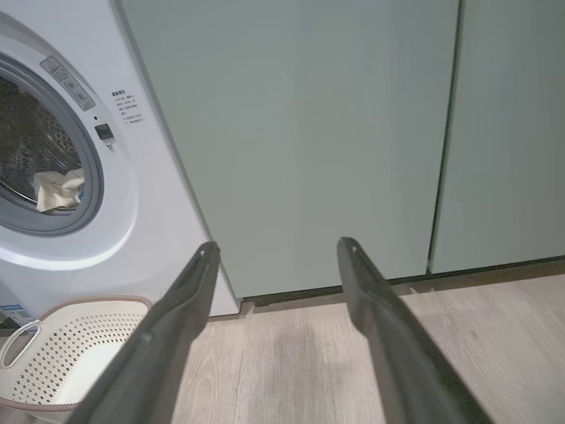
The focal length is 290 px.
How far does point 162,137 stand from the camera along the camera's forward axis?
1.412ft

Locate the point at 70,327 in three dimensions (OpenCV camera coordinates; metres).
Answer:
(-0.494, 0.269, 0.643)

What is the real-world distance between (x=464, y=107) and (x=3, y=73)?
674 millimetres

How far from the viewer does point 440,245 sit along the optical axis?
0.570 meters

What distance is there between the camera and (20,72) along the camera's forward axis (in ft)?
1.257

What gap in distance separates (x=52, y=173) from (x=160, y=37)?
0.459 meters

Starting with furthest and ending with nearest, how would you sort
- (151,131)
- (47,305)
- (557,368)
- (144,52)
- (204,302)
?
1. (47,305)
2. (557,368)
3. (151,131)
4. (144,52)
5. (204,302)

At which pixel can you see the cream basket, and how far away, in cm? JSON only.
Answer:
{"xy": [63, 347], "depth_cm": 63.4}

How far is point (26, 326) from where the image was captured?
0.572m

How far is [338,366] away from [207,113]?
523mm

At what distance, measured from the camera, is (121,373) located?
0.057 m

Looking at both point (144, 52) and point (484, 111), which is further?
point (484, 111)

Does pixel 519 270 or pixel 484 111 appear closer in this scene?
pixel 484 111

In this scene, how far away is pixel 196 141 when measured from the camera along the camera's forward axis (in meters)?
0.435

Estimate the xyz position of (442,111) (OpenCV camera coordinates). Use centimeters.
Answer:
(23.7, -14.9, 42.3)

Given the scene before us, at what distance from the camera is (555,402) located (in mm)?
450

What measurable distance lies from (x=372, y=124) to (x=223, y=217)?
293 millimetres

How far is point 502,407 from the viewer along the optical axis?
462mm

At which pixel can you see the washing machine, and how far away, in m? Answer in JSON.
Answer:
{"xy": [152, 235], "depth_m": 0.537}
